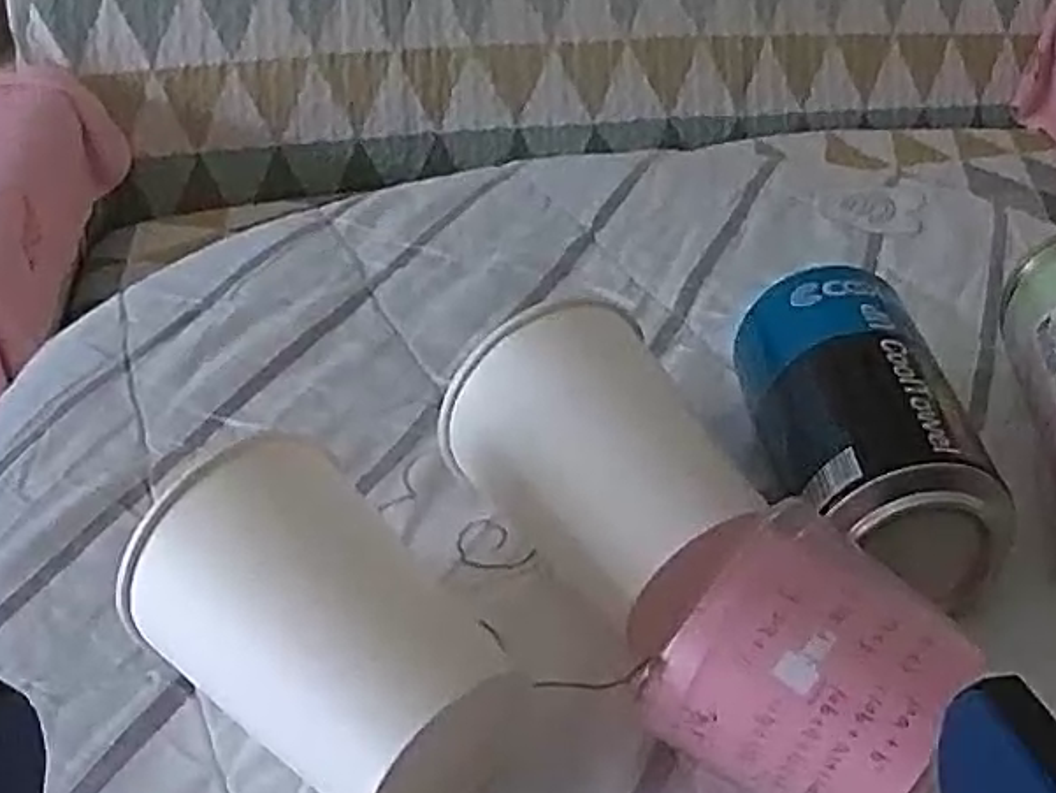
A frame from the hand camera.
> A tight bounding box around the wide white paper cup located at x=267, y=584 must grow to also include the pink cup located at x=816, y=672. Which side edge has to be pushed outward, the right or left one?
Right.
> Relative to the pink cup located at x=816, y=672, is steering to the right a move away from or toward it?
Toward.
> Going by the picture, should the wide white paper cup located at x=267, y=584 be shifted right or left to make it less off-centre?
Right.
